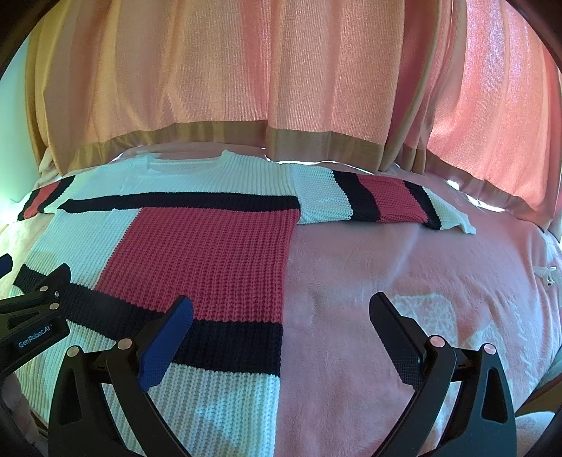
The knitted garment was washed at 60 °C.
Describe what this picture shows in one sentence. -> A knitted sweater with pale, black and dark red bands lies on a pink cloth in front of closed curtains, with black gripper fingers in the foreground.
Is the point at x=383, y=364 more in the foreground than the point at x=237, y=393? -> no
what depth is the point at x=244, y=328 at
No need to be exact. -> Roughly 7 inches from the viewpoint.
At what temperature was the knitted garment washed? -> 60 °C
distance camera the point at x=270, y=174
No need to be exact. -> Depth: 15 inches.
Is the curtain seen at x=281, y=88 in front of the point at x=259, y=420, as seen from the camera? -> no
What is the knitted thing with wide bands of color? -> A sweater
